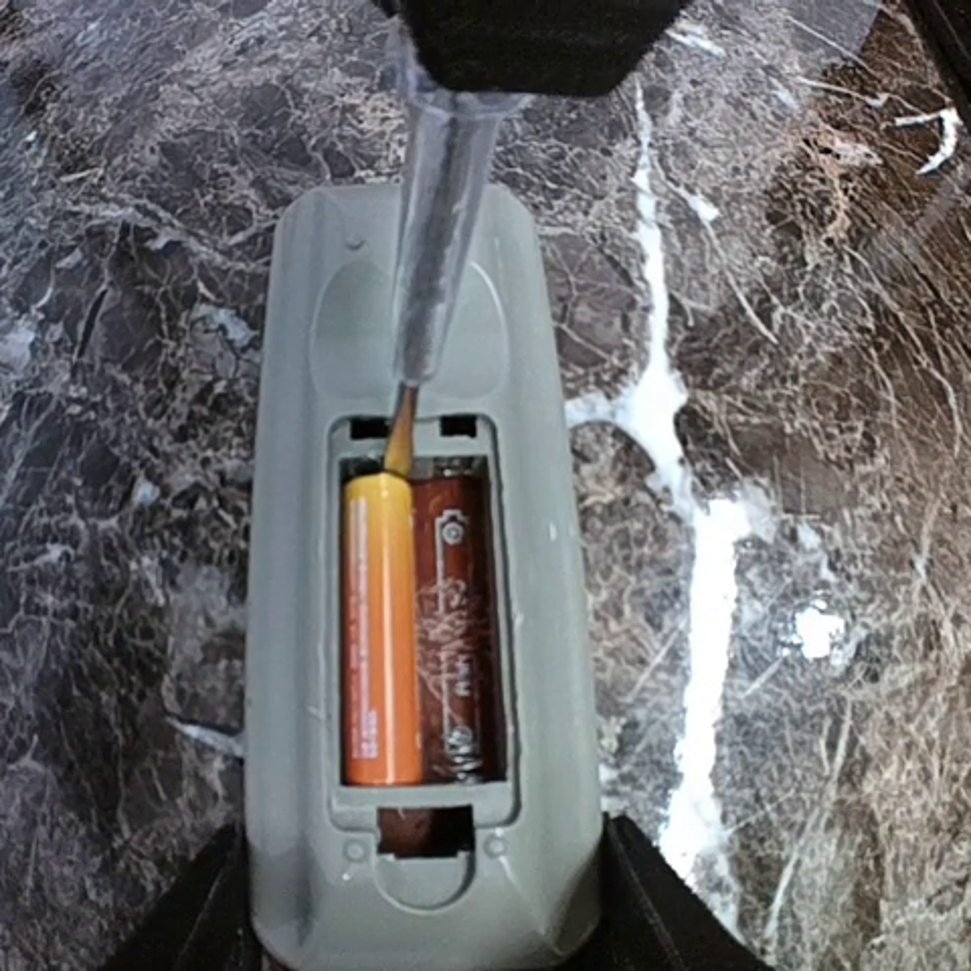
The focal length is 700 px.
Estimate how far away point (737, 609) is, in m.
0.11
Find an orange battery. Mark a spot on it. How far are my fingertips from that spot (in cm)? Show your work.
Where the fingertips would meet: at (428, 855), depth ≈ 9.2 cm
Orange battery: at (381, 682), depth ≈ 8.7 cm
Ahead = object depth − fingertip depth = 8.7 − 9.2 = -0.5 cm
Right of the fingertips ≈ -0.6 cm
Down from the fingertips ≈ -2.9 cm
Total distance = √(ahead² + right² + down²) = √((-0.5)² + (-0.6)² + (-2.9)²) = 3.0 cm
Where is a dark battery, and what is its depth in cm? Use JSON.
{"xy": [454, 551], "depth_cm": 9.9}
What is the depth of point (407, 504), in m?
0.10
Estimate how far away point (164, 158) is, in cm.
15.3
